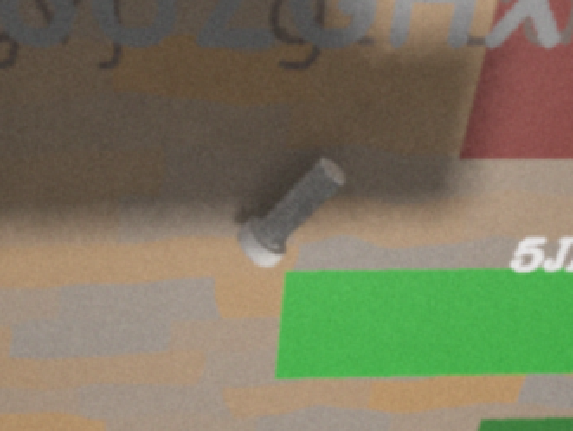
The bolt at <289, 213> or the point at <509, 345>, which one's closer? It's the bolt at <289, 213>.
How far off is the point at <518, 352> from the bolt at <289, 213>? The distance is about 3.7 in.
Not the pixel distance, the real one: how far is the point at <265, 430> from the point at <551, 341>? Somewhere around 3.6 in.
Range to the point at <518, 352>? 9.4 in from the camera.
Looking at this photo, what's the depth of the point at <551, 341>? 9.4 in from the camera.
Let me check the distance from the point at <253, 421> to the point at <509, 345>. Roughly 3.2 in in a straight line.
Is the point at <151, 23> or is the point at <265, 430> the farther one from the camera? The more distant is the point at <265, 430>.
